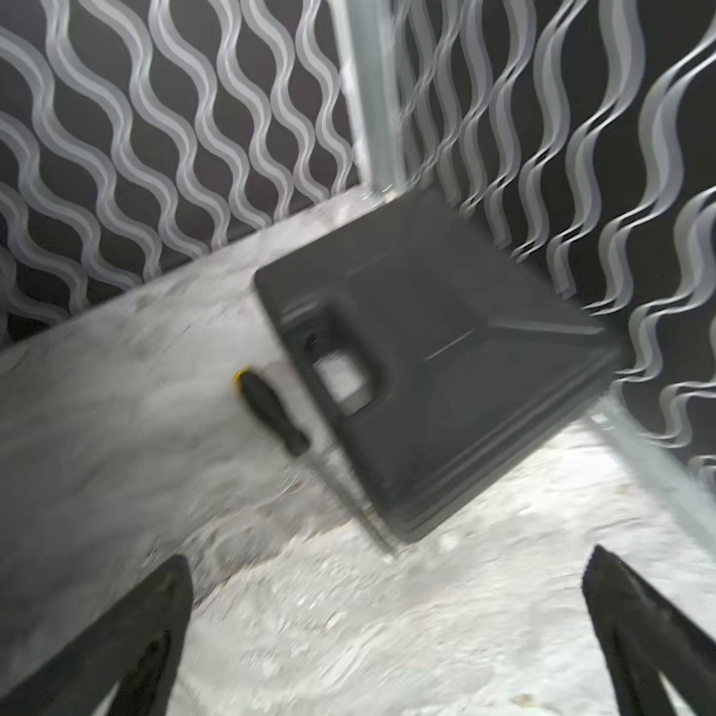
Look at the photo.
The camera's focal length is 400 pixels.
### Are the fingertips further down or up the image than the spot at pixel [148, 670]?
In the image, the fingertips appear further up.

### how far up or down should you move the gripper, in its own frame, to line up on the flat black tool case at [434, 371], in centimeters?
The up/down offset of the flat black tool case at [434, 371] from the tool axis, in the tool frame, is 4.1 cm down.

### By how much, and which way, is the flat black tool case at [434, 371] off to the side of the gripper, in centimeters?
2.1 cm to the right or so.

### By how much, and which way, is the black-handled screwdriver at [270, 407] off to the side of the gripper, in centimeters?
10.4 cm to the left or so.

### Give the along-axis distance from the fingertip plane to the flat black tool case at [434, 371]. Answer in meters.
The flat black tool case at [434, 371] is 0.172 m ahead.

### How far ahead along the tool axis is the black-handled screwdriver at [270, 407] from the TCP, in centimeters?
The black-handled screwdriver at [270, 407] is 20.1 cm ahead.

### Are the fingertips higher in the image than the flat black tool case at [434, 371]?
No.

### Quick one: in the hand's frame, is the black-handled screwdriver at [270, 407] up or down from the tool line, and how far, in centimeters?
The up/down offset of the black-handled screwdriver at [270, 407] from the tool axis, in gripper coordinates, is 8.8 cm down.

